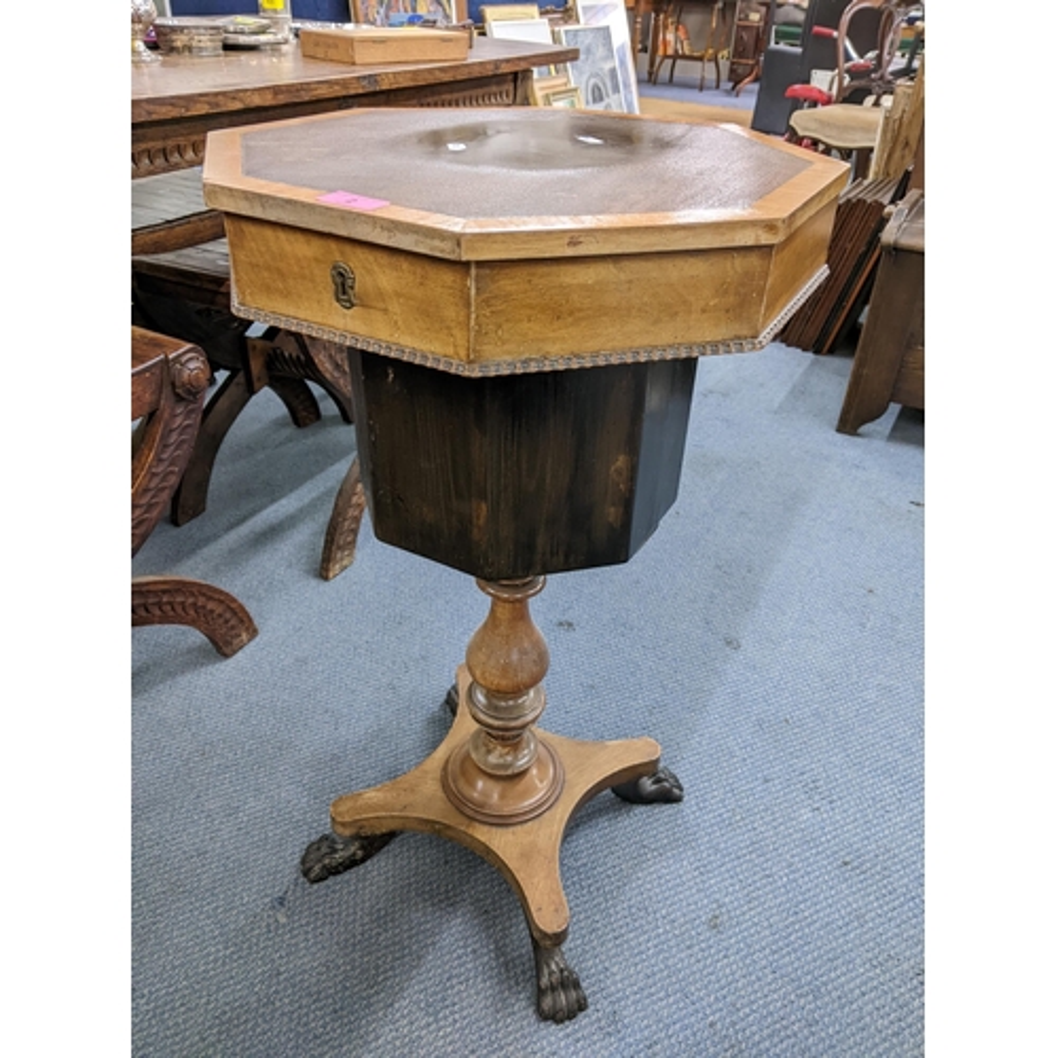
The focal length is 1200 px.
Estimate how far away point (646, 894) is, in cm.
129.4
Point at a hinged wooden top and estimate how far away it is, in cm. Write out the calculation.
Pixel: (521, 185)
Endpoints: (204, 172), (838, 191)
Size in pixels = sqrt((838 - 204)^2 + (191 - 172)^2) = 634 px
True size ≈ 46.1 cm
Depth = focal length * true size / size in pixels = 1200 * 46.1 / 634 = 87.3 cm
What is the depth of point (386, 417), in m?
0.98
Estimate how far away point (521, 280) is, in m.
0.78
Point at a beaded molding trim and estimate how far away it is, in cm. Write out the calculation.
Pixel: (540, 358)
Endpoints: (240, 316), (781, 329)
Size in pixels = sqrt((781 - 240)^2 + (329 - 316)^2) = 541 px
True size ≈ 36.5 cm
Depth = focal length * true size / size in pixels = 1200 * 36.5 / 541 = 81.0 cm
